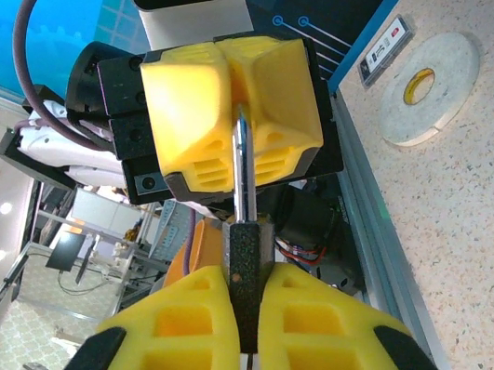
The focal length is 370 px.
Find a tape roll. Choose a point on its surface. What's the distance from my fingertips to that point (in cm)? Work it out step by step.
Where the fingertips would meet: pixel (248, 285), depth ≈ 9.3 cm
Tape roll: pixel (447, 59), depth ≈ 34.9 cm
Ahead = object depth - fingertip depth = 34.9 - 9.3 = 25.6 cm
Right of the fingertips ≈ 19.6 cm
Down from the fingertips ≈ -12.3 cm
Distance = √(ahead² + right² + down²) = √(25.6² + 19.6² + (-12.3)²) = 34.5 cm
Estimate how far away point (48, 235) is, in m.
3.78
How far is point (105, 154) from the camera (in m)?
0.34
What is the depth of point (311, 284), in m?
0.08
